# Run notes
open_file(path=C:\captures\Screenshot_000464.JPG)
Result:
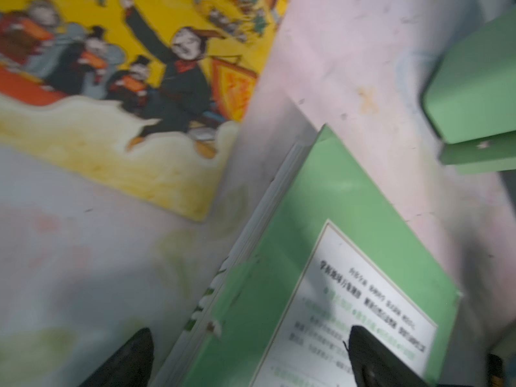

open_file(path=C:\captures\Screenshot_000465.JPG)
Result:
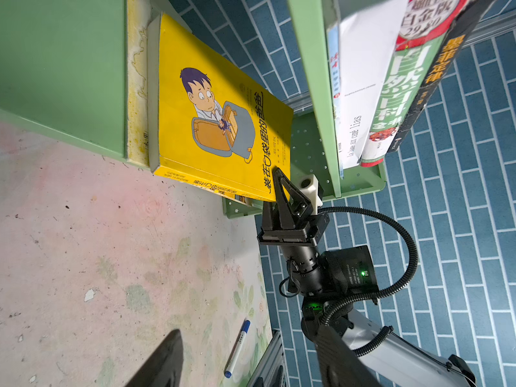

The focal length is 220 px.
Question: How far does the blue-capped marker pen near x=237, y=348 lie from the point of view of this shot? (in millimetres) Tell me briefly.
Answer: 472 mm, roughly.

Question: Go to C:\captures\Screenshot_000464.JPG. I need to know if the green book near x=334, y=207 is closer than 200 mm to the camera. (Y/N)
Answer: Y

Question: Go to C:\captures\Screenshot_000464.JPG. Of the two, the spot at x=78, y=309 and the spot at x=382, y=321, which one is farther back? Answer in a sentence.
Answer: That would be the spot at x=382, y=321.

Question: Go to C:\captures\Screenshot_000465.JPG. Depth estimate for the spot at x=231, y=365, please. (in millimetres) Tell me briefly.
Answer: Around 436 mm.

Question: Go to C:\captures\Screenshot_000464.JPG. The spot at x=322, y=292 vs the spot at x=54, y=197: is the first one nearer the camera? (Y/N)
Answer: N

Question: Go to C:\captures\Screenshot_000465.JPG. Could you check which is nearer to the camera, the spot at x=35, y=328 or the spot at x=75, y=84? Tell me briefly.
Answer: Closer: the spot at x=75, y=84

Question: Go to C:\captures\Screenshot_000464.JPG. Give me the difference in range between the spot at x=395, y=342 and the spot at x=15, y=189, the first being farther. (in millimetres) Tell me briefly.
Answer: Close to 48 mm.

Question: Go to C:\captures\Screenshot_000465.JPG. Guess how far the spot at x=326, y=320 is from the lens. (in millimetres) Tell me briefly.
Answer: 305 mm, roughly.

